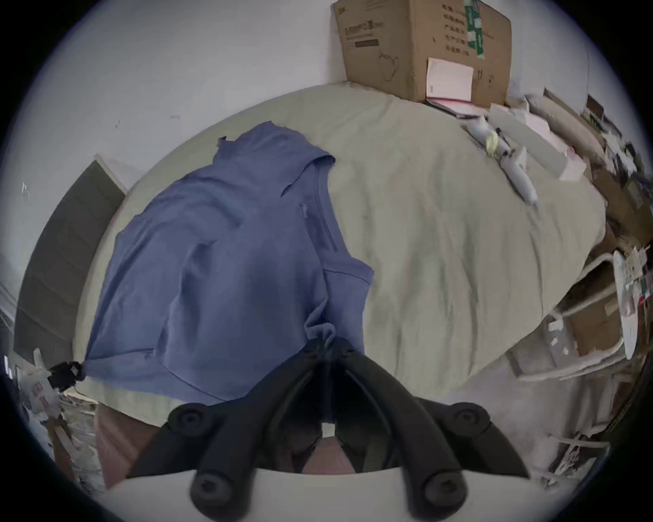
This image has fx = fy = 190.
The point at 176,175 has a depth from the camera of 444mm.
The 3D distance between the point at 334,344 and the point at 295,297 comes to 72mm.
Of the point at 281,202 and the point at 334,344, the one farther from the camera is the point at 281,202.
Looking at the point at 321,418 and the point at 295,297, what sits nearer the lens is the point at 321,418.
